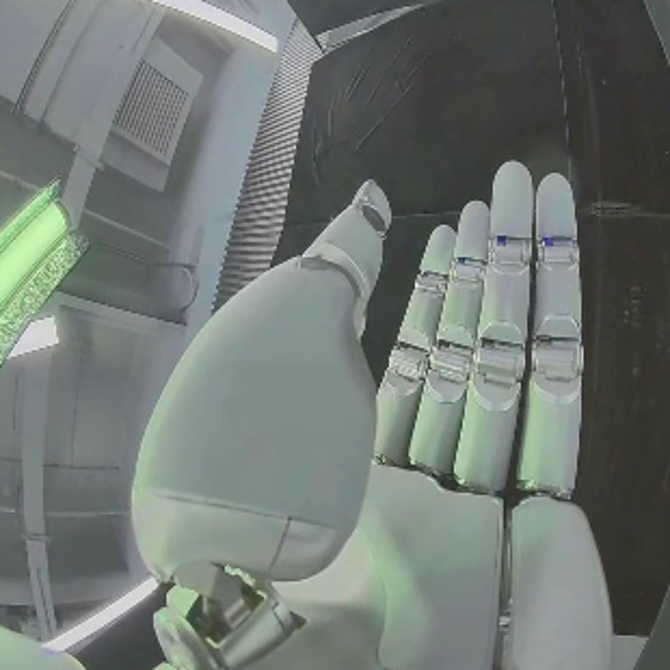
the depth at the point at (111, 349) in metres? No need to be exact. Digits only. 1.8
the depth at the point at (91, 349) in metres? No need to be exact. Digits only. 1.6
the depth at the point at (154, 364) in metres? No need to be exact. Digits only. 2.0
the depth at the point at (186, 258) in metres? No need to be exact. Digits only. 2.0
